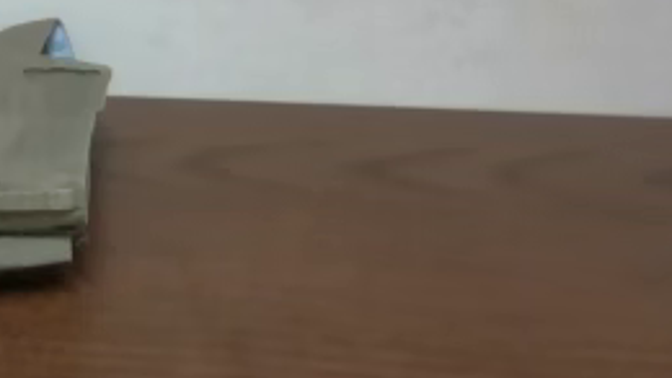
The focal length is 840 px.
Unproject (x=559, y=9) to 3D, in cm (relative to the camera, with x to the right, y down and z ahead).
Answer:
(14.8, -12.3, 62.9)

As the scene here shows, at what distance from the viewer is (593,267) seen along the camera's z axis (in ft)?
1.604

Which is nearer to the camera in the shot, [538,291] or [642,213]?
[538,291]

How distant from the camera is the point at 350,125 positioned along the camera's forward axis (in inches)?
23.76

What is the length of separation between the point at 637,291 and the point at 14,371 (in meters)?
0.321

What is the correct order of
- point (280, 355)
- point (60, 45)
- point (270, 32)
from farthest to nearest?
point (270, 32) > point (60, 45) > point (280, 355)

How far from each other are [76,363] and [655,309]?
0.961 ft

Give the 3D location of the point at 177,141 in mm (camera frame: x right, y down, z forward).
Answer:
(-104, -31, 539)

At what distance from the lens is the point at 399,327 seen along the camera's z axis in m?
0.410

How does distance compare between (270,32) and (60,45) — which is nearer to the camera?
(60,45)

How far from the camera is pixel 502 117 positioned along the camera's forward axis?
25.74 inches

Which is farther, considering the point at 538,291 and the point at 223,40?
the point at 223,40

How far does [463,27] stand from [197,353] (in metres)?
0.344

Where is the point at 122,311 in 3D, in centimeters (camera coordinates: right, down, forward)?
(-10.0, 5.7, 38.1)

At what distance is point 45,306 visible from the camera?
0.372 meters

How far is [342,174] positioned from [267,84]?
0.108 m

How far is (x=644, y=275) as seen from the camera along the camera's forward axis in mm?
490

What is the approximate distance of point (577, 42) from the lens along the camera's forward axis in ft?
2.116

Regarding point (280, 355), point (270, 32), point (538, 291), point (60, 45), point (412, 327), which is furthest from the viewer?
point (270, 32)

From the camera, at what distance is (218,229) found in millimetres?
457

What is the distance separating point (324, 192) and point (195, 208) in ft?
0.270

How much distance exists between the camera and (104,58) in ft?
1.852

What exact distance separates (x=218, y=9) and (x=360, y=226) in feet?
0.619
